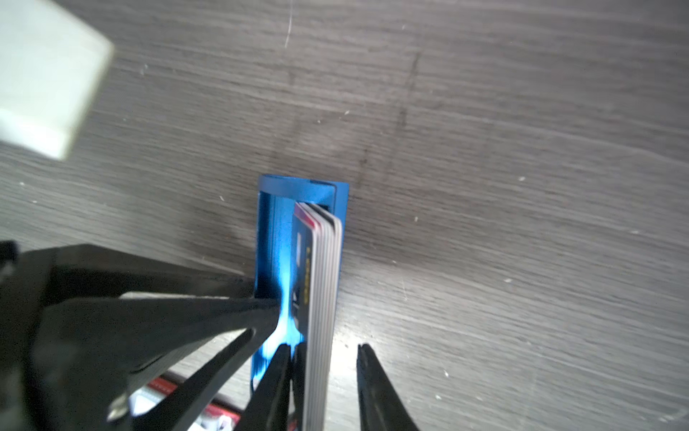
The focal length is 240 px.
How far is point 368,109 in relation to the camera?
0.117m

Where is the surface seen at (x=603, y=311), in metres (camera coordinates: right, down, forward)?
(0.131, 0.042, 0.115)

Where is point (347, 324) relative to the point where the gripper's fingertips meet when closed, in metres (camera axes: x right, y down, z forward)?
(0.010, 0.006, 0.041)

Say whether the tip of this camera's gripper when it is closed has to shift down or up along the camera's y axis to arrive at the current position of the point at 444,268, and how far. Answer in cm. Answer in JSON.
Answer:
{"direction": "up", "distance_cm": 2.6}

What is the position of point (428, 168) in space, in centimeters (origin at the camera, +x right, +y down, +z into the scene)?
(4.7, -2.2, 11.7)

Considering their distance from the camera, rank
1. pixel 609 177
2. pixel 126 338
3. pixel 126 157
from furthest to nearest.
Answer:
pixel 126 157 → pixel 609 177 → pixel 126 338

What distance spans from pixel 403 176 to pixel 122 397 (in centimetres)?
12.7

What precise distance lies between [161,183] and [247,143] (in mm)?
57

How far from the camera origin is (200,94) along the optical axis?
0.127m

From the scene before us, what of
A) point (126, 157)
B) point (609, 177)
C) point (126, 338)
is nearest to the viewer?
point (126, 338)

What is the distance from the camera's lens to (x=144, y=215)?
143 mm

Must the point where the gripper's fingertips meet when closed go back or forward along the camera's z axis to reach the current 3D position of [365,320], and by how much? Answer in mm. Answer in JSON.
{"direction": "forward", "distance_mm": 39}

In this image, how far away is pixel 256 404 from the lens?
2.62 inches

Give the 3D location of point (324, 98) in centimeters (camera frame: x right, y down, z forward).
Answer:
(-0.3, -5.5, 11.9)

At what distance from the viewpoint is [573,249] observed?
113 millimetres

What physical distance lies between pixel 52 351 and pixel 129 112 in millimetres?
123

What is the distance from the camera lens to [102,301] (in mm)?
72

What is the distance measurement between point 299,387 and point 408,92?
0.120m

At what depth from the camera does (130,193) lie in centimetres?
14.2

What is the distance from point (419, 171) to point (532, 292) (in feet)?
0.260

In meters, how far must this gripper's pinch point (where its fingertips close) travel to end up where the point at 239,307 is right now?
0.041

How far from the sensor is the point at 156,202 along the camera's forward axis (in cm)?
14.0

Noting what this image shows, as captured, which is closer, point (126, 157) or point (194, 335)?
point (194, 335)

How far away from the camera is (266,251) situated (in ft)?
0.379

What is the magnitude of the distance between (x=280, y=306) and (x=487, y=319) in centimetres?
10.6

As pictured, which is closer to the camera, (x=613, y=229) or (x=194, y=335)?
(x=194, y=335)
